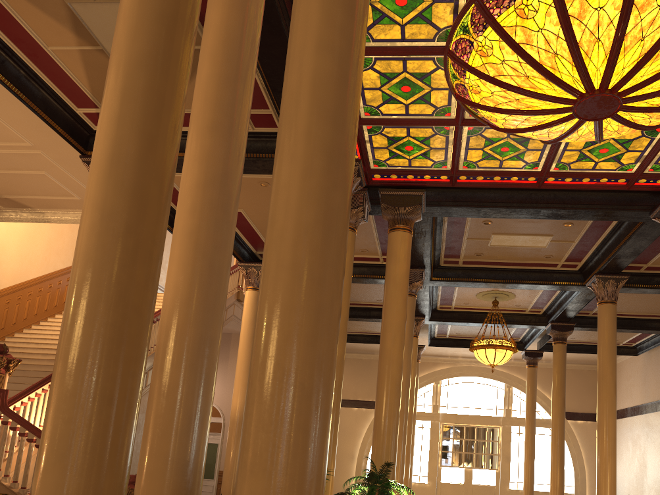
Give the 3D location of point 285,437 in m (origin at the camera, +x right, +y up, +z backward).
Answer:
(-0.16, -0.70, -2.06)

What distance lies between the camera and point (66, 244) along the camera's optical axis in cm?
1565

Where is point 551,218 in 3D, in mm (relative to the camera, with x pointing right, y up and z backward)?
(3396, 456, -8751)

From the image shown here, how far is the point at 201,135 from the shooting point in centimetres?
358

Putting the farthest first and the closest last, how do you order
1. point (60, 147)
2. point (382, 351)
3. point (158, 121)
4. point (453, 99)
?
1. point (60, 147)
2. point (382, 351)
3. point (453, 99)
4. point (158, 121)

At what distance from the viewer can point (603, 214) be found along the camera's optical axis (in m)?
8.46

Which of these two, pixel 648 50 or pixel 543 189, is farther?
pixel 543 189

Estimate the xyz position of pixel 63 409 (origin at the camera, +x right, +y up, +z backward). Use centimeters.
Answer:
(-103, -63, -224)

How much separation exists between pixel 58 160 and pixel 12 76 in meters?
2.66

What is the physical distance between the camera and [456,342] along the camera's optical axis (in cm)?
1901

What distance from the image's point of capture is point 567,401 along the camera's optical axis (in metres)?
22.0

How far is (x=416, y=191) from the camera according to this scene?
8.30 meters

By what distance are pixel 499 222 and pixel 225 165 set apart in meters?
7.22

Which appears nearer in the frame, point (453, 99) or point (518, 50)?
point (518, 50)

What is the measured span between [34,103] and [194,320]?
17.9 ft

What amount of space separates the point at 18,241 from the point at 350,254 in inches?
366

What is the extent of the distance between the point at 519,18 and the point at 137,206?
3.95 metres

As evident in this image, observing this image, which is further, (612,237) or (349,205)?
(612,237)

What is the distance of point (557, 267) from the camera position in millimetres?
11619

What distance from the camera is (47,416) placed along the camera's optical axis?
2282mm

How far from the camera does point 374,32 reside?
19.6 ft

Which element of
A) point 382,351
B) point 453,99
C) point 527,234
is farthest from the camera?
point 527,234

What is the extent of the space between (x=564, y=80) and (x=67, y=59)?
5274mm
